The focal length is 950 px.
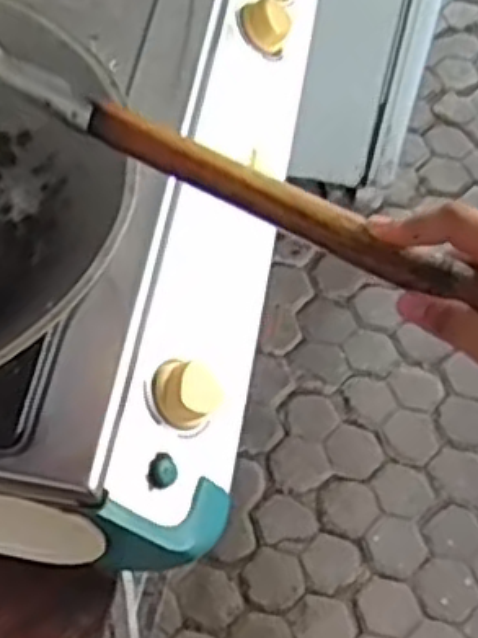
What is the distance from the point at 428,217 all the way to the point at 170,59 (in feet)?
1.428

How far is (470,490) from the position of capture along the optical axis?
1577 mm

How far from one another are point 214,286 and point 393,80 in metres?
0.964

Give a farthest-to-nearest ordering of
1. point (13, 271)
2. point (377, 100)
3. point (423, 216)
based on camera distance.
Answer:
point (377, 100) > point (13, 271) > point (423, 216)

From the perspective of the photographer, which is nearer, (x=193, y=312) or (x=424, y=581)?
(x=193, y=312)

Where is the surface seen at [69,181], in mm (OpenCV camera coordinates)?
(-112, -90, 626)

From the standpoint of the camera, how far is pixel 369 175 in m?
1.791

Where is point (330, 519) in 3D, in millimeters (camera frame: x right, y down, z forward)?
(146, 323, 1516)

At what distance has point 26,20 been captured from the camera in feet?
2.092

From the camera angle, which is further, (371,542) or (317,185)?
(317,185)

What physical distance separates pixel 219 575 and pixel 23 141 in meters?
0.949

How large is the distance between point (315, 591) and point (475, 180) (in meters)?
0.902

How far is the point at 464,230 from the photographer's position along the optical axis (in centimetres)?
44.0

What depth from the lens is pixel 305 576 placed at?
1463mm

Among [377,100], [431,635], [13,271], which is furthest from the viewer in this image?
[377,100]

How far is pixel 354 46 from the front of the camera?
1607 millimetres

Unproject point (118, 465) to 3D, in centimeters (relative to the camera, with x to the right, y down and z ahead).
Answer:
(-8.4, 10.2, 65.0)

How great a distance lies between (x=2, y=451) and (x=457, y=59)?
5.748 feet

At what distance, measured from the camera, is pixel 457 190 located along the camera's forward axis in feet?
6.291

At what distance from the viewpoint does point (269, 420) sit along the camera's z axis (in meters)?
1.610

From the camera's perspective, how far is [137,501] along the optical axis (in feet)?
2.127

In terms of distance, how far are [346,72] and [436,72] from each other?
493 mm

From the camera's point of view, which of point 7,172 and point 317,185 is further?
point 317,185
